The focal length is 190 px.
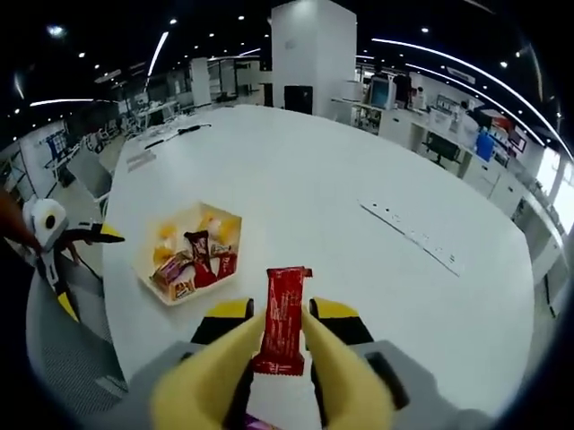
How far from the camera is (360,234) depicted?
13.65 inches

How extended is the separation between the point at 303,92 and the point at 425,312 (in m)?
2.817

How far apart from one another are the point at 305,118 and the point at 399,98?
3.031 meters

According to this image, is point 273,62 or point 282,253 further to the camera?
point 273,62

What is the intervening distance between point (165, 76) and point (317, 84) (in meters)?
5.101

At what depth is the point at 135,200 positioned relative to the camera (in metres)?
0.439

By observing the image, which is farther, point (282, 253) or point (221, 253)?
point (282, 253)

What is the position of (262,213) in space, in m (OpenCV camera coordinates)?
(-0.045, -0.007, 0.391)

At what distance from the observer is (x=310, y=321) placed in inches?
3.45

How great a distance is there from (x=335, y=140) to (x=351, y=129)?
260 millimetres

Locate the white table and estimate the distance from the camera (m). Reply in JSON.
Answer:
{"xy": [377, 179], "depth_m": 0.501}

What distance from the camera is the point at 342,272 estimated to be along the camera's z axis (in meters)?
0.286

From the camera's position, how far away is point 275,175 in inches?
20.02

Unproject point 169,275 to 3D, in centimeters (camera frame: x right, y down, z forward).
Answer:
(-18.0, 9.2, 25.0)

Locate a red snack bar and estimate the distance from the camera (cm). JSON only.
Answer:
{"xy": [282, 318], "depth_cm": 11.4}

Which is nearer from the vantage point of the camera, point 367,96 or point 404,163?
point 404,163

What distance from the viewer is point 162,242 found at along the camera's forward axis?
0.301 m

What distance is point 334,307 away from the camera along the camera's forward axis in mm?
95

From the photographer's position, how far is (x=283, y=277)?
5.41 inches
